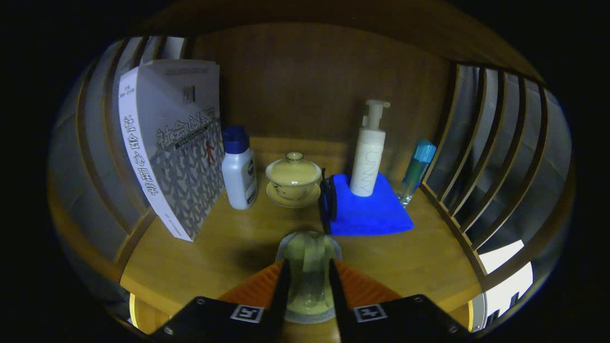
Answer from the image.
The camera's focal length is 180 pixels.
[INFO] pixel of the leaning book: <173, 141>
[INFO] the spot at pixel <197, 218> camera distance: 211 millimetres
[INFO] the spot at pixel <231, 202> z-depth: 250 millimetres
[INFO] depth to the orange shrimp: can't see any orange shrimp
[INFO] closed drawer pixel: no closed drawer visible
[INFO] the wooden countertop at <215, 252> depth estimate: 184 millimetres
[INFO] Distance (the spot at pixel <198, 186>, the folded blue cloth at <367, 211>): 243 millimetres
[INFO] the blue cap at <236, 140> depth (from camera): 207 millimetres
